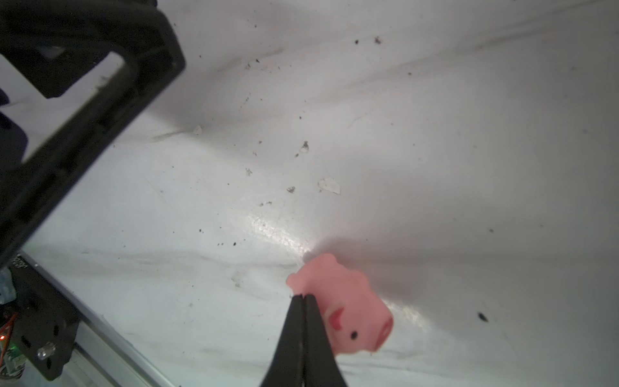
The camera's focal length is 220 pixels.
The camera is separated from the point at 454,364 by 11 cm.
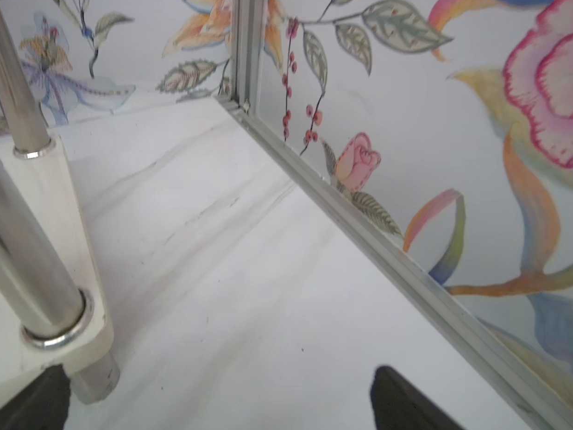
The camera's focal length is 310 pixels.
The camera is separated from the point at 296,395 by 19 cm.
